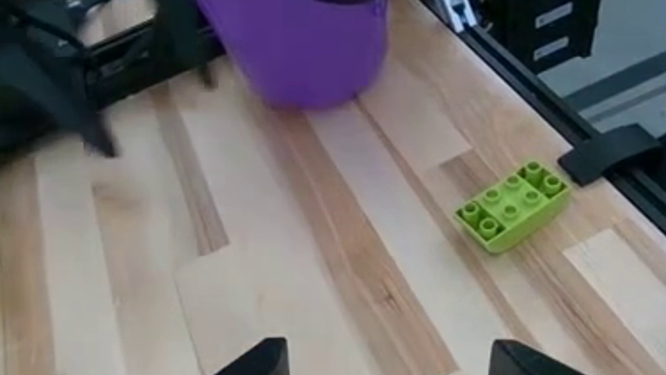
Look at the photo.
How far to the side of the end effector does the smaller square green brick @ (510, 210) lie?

Right by 3.4 inches.

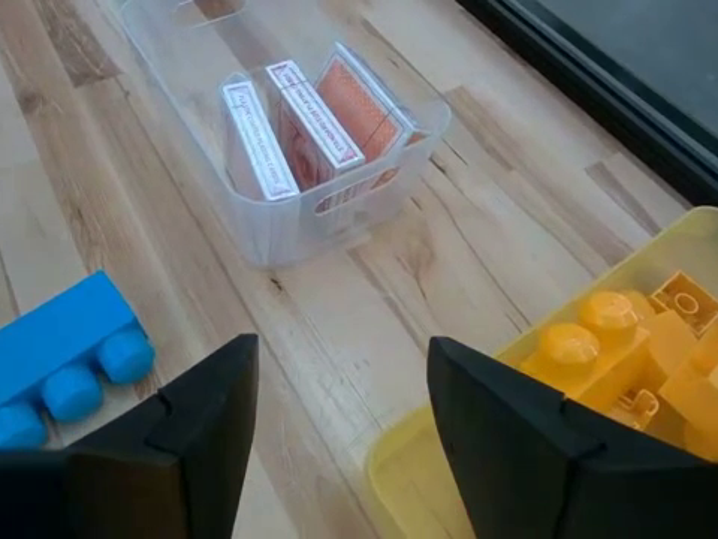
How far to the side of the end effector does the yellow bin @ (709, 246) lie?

Right by 8.8 inches.

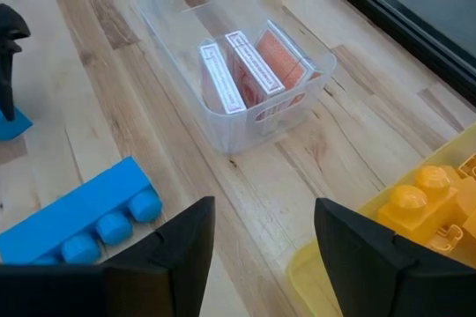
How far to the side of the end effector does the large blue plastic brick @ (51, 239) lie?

Left by 6.6 inches.

